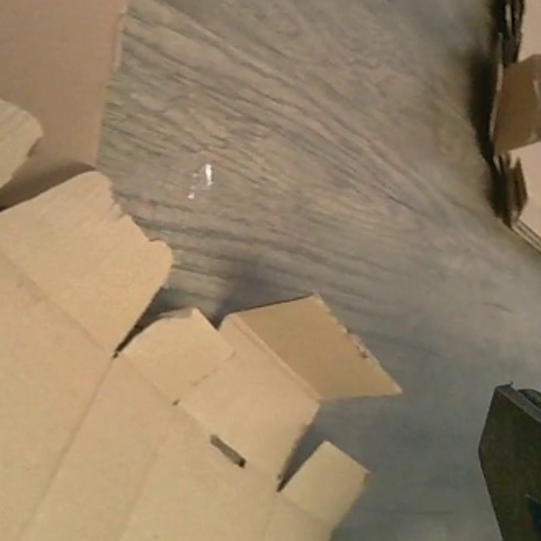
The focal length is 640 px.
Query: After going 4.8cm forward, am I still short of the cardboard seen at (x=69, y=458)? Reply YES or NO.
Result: YES
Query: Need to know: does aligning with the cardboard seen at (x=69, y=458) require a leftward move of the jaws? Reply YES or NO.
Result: YES
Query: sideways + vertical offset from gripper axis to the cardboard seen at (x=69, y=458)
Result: left by 4.8cm, then down by 13.4cm
